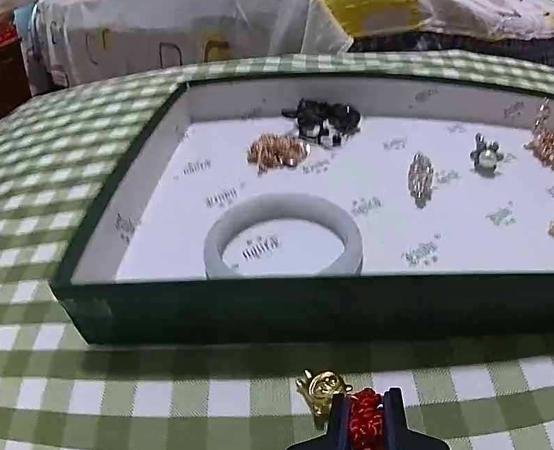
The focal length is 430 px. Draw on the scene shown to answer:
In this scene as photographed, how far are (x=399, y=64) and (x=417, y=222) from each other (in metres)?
0.343

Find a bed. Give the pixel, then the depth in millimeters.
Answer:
(293, 3), 548 millimeters

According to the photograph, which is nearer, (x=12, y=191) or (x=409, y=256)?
(x=409, y=256)

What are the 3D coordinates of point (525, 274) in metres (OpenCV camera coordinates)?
(0.080, 0.014, 0.121)

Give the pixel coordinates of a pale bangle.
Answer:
(284, 243)

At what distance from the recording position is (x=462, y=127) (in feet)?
0.958

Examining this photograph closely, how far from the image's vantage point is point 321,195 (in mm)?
225

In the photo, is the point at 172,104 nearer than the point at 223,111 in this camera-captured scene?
Yes

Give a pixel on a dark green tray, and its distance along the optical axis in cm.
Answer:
(411, 301), 13.1 cm

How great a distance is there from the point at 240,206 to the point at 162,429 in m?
0.110

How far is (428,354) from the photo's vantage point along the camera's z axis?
0.143m

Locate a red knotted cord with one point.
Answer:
[367, 426]

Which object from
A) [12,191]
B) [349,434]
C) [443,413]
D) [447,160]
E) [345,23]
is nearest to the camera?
[349,434]

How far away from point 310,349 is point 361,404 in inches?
1.42

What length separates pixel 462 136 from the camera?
27.8 centimetres

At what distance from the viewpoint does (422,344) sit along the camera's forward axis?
0.147 metres

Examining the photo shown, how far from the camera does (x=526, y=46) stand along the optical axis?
94.7cm

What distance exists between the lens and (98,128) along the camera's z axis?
343mm

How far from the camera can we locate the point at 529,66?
0.503 m

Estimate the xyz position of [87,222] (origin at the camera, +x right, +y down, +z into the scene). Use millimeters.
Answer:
(-82, -4, 171)

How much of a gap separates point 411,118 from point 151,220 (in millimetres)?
200
